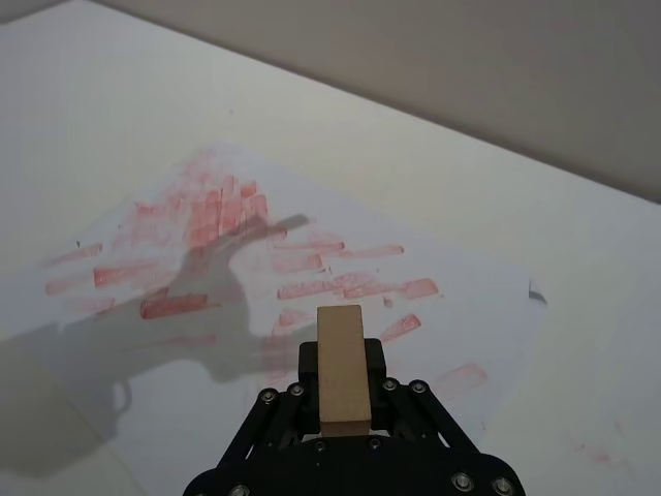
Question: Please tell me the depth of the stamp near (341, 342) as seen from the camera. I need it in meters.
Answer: 0.152 meters.

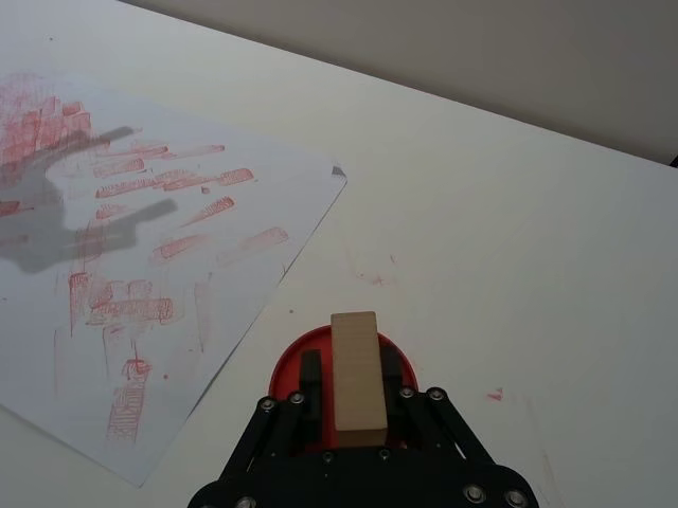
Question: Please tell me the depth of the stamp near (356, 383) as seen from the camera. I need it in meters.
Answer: 0.146 meters.

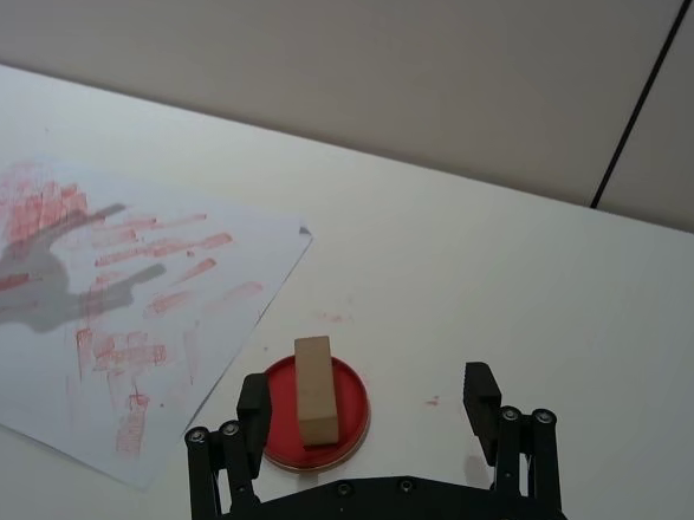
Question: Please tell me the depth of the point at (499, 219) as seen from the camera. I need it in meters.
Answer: 0.364 meters.

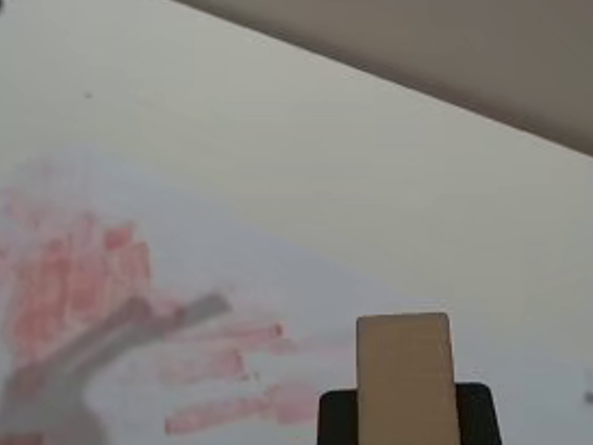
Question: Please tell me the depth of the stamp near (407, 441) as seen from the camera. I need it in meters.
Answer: 0.147 meters.

